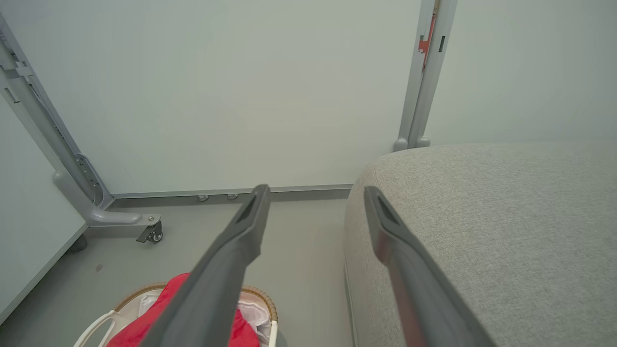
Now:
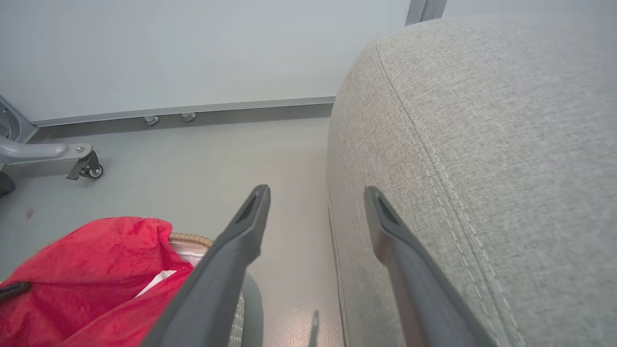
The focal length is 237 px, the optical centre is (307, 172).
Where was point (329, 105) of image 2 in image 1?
[347, 190]
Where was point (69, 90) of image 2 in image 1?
[151, 174]
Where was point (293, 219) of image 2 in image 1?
[316, 284]
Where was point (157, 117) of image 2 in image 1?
[207, 196]
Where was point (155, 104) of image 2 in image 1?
[211, 186]
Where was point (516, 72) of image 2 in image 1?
[446, 188]
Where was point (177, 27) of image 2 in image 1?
[240, 137]
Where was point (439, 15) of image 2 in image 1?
[422, 134]
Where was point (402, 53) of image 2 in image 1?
[388, 172]
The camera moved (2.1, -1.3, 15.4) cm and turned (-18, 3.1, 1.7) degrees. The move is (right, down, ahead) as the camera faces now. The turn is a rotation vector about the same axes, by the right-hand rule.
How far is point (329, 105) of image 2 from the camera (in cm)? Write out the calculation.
In image 1: (347, 190)
Lens distortion: small
Without the rotation = (347, 190) rotated by (18, -3.1, -1.7) degrees = (334, 114)
Parallax in y = 114 - 105 = 9 px, too small to triangulate
Depth by eye ≈ 70.6 cm
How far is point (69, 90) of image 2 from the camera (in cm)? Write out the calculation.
In image 1: (151, 174)
Lens distortion: too large to triangulate
Depth by eye ≈ 53.4 cm
